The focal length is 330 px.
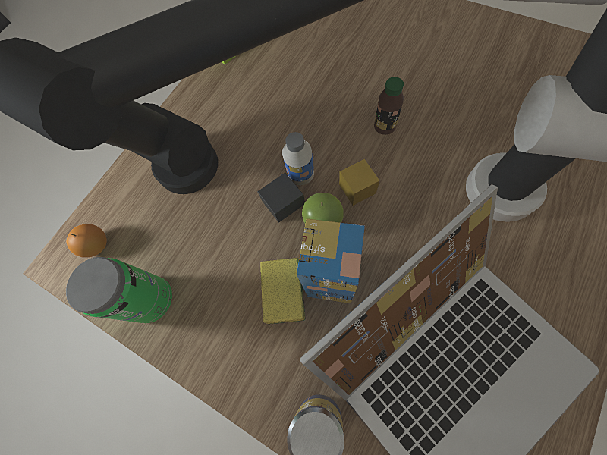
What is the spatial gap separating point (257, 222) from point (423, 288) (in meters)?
0.315

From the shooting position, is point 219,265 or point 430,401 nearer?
point 430,401

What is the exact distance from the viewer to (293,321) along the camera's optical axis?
20.82 inches

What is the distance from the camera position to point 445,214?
580mm

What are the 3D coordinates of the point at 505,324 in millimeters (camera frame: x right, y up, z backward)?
(308, -148, -498)

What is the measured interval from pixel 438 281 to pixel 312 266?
0.615ft

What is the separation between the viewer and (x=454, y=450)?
45.0 cm

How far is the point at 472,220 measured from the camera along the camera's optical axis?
401mm

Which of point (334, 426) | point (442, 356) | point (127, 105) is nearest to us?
point (334, 426)

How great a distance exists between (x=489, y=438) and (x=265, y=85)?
74.3 cm

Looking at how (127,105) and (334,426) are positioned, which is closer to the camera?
(334,426)

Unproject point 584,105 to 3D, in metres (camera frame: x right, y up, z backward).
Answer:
(0.310, 0.134, -0.360)

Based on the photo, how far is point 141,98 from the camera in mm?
1868

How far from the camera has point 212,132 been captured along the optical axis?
68.7 centimetres

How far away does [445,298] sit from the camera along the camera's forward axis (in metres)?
0.498

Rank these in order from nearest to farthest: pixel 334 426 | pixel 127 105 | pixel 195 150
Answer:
pixel 334 426
pixel 127 105
pixel 195 150

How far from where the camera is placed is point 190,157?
1.870 ft

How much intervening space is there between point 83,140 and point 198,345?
0.346 meters

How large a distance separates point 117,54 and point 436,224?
1.721ft

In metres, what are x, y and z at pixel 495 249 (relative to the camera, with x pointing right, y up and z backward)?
(0.323, -0.038, -0.551)

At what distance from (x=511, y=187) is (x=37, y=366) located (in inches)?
72.17

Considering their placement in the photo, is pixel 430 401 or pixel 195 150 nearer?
pixel 430 401

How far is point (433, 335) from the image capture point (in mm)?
502
